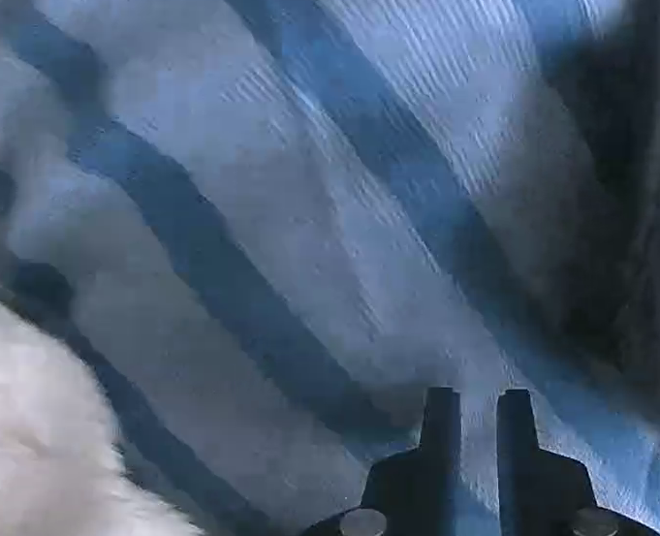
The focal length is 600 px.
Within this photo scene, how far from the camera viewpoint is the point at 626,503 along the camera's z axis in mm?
167

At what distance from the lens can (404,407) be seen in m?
0.16

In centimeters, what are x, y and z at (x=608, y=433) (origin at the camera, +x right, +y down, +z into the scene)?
(8.3, 5.2, 16.8)

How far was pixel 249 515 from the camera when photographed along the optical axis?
0.575 feet

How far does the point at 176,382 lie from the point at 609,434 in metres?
0.13

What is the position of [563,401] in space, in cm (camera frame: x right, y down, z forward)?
(6.7, 4.0, 16.6)

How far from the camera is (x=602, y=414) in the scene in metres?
0.17

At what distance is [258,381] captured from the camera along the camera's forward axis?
0.558 ft

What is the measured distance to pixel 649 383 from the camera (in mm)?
166

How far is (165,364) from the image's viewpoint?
0.18 m

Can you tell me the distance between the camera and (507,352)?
162mm

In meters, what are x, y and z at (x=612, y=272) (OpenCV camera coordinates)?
(0.079, 0.002, 0.158)

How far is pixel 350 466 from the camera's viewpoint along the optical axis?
0.17m
